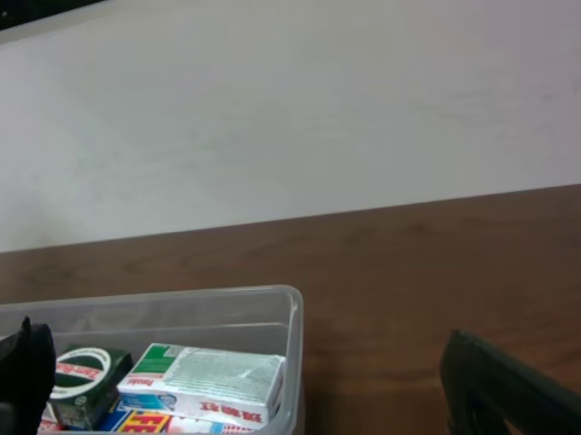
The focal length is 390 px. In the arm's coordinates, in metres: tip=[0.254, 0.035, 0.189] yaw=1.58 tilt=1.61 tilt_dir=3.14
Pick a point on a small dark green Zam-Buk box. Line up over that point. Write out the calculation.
Small dark green Zam-Buk box: pixel (93, 367)
Where the gripper would land: below the image
Gap right in the image ≈ -0.166 m
Gap up in the image ≈ 0.178 m
Image right, in the arm's axes = (cos(yaw), sin(yaw)) = (cos(1.58), sin(1.58)) = (-0.009, 1.000)
Image up, in the arm's axes = (-sin(yaw), cos(yaw)) = (-1.000, -0.009)
Move = gap right * image right + gap up * image up = -0.166 * (-0.009, 1.000) + 0.178 * (-1.000, -0.009) = (-0.177, -0.168) m
Target = tip + move = (0.254, 0.035) + (-0.177, -0.168) = (0.077, -0.133) m
Distance to move = sqrt((-0.177)^2 + (-0.168)^2) = 0.244 m
Lined up to begin with (within 0.02 m)? 0.244 >= 0.02, so no
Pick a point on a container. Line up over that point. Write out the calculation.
Container: pixel (243, 319)
Where the gripper would land: below the image
Gap right in the image ≈ -0.035 m
Gap up in the image ≈ 0.188 m
Image right, in the arm's axes = (cos(yaw), sin(yaw)) = (cos(1.58), sin(1.58)) = (-0.009, 1.000)
Image up, in the arm's axes = (-sin(yaw), cos(yaw)) = (-1.000, -0.009)
Move = gap right * image right + gap up * image up = -0.035 * (-0.009, 1.000) + 0.188 * (-1.000, -0.009) = (-0.188, -0.037) m
Target = tip + move = (0.254, 0.035) + (-0.188, -0.037) = (0.066, -0.002) m
Distance to move = sqrt((-0.188)^2 + (-0.037)^2) = 0.192 m
Lined up to begin with (within 0.02 m)? 0.192 >= 0.02, so no
